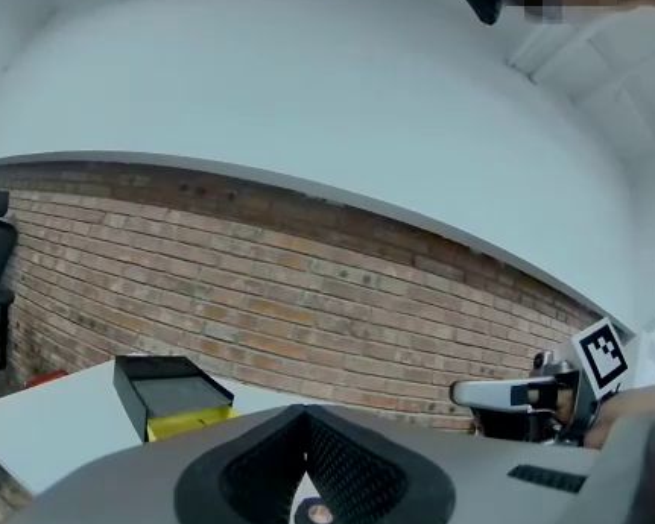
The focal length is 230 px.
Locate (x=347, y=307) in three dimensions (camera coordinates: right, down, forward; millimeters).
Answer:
(69, 154, 772)

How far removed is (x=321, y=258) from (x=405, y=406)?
632 millimetres

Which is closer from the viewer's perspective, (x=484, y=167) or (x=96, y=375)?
(x=96, y=375)

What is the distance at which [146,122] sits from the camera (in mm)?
623

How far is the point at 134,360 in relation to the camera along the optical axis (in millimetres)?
415

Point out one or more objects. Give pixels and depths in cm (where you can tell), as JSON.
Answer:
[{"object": "box", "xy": [163, 381], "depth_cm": 39.7}, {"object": "tape roll", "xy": [315, 518]}]

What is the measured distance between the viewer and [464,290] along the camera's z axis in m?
0.865

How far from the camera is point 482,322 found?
86.0 cm

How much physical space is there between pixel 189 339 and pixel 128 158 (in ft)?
2.311

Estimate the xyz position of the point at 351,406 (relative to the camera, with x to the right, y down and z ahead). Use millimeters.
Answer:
(96, 505, 714)

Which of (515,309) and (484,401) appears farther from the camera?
(515,309)

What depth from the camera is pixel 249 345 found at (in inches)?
27.37

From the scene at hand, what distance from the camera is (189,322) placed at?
672 mm

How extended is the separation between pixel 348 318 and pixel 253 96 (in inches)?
32.83

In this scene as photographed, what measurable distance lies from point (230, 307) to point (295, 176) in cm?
46.6

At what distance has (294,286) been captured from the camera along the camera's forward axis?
754 mm

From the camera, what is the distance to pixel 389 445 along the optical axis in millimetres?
60
